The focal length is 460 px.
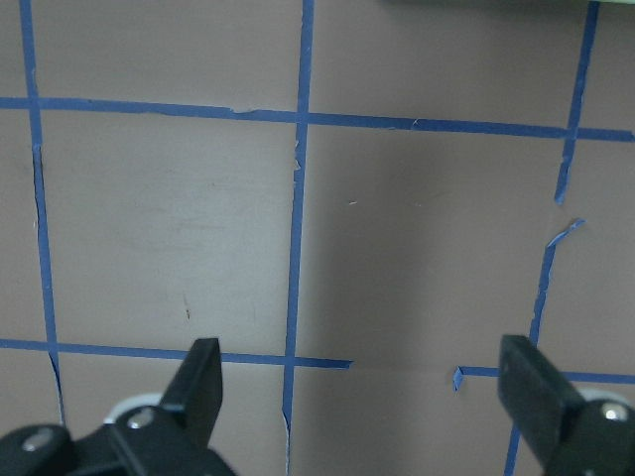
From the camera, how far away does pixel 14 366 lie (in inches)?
18.59

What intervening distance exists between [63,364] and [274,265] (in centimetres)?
24.3

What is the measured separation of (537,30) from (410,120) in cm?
12.8

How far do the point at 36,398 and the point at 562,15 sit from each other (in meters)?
0.620

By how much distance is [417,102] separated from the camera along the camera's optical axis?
40.7 cm

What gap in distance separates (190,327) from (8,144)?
236mm

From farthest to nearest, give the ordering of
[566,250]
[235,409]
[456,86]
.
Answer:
[235,409] > [566,250] > [456,86]

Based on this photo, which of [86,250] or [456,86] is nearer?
[456,86]

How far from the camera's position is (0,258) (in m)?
0.444

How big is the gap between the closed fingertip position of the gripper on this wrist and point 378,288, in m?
0.292

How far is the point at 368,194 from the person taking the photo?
427mm

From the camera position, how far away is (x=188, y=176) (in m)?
0.424

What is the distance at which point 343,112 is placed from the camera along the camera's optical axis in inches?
16.15

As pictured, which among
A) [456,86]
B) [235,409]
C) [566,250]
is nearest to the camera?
[456,86]

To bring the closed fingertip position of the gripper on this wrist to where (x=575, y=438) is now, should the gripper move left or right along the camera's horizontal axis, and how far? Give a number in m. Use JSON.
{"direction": "right", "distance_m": 0.037}

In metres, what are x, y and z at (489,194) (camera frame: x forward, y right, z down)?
(0.425, 0.150, -0.038)

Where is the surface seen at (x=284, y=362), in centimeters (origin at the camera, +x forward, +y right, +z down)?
(46.8, -4.2, 12.7)

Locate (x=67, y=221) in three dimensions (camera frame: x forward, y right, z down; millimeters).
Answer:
(435, -242, -14)

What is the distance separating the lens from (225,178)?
42.4 cm

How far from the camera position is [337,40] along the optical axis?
1.300 feet

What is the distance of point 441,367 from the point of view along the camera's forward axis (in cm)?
46.7

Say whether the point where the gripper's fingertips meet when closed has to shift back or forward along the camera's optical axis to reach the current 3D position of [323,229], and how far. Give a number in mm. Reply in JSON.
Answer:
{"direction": "forward", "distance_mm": 276}

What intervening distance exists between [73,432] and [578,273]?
1.767ft

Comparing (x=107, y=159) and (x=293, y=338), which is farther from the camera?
(x=293, y=338)

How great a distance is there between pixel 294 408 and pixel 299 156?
0.257m

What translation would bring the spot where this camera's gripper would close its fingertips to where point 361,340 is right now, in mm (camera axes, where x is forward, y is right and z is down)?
(302, 24, 65)
